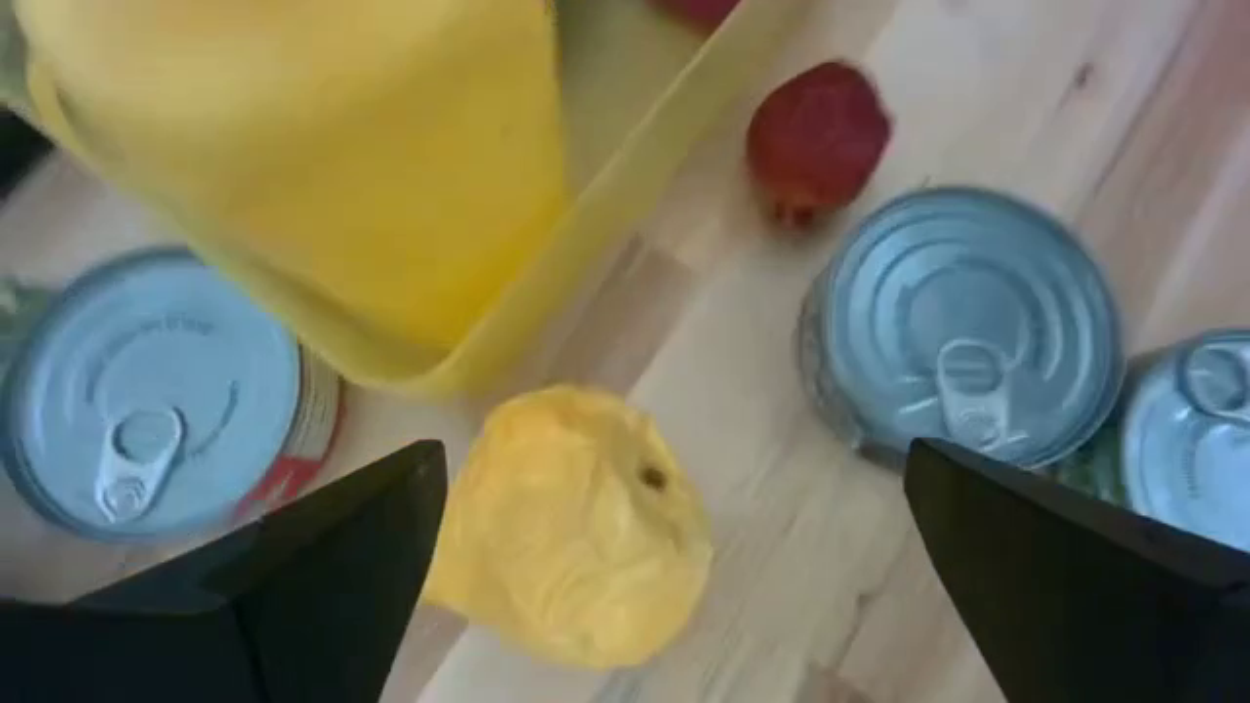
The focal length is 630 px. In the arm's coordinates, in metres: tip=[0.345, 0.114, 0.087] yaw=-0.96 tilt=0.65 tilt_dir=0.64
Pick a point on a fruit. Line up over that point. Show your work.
Fruit: pixel (817, 135)
Where the gripper would land: (675, 493)
Error right in the image ≈ 0.045 m
Error up in the image ≈ 0.105 m
Image right, in the arm's axes = (cos(yaw), sin(yaw)) = (cos(-0.96), sin(-0.96)) = (0.574, -0.819)
Image up, in the arm's axes = (-sin(yaw), cos(yaw)) = (0.819, 0.574)
Move = error right × image right + error up × image up = 0.045 × (0.574, -0.819) + 0.105 × (0.819, 0.574) = (0.112, 0.023) m
New position = tip + move = (0.345, 0.114) + (0.112, 0.023) = (0.457, 0.137) m
Distance to move = √(0.112² + 0.023²) = 0.114 m
Already lined up (within 0.02 m)? 0.114 ≥ 0.02, so no
